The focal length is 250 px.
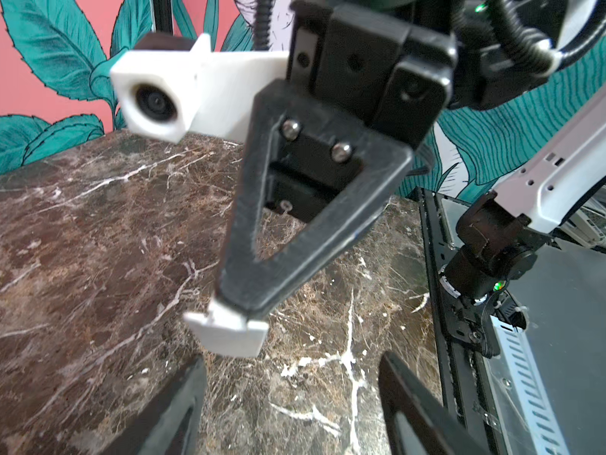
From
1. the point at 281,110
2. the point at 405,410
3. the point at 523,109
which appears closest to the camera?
the point at 405,410

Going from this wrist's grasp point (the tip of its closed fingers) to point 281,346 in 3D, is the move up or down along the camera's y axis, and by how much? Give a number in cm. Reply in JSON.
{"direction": "down", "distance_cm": 8.2}

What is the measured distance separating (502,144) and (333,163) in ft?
2.15

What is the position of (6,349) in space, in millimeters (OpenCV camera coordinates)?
(-287, 111, 235)

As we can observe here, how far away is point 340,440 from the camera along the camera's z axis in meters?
0.25

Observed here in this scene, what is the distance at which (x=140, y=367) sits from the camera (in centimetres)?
25.2

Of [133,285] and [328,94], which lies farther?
[133,285]

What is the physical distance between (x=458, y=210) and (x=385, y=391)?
647 millimetres

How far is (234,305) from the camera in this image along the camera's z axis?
0.07 m

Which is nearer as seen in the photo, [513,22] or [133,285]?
[513,22]

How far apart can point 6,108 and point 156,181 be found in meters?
0.26

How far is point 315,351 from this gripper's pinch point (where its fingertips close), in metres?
0.23

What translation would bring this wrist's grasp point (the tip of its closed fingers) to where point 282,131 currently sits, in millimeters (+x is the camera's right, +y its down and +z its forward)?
(-3, -83, 3)

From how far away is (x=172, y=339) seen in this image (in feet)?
0.92

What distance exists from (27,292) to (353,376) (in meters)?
0.38

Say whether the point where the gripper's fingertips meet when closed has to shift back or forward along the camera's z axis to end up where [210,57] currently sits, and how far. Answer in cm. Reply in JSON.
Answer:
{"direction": "forward", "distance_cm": 2.8}

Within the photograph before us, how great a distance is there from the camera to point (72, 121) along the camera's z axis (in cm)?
50.0

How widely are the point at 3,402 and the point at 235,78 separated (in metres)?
0.32

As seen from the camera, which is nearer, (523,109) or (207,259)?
(207,259)

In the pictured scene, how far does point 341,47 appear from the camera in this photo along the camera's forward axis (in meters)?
0.09

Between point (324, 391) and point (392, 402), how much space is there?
221mm

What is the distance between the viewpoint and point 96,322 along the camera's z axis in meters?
0.27

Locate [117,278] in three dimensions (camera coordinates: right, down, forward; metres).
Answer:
(-0.234, 0.060, 0.311)

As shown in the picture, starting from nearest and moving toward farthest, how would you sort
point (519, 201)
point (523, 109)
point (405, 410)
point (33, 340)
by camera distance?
point (405, 410)
point (33, 340)
point (519, 201)
point (523, 109)

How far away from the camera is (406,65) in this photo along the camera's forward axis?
84mm

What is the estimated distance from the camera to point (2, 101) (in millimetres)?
390

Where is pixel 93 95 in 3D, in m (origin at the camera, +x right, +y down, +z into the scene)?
(-0.458, -0.269, 0.525)
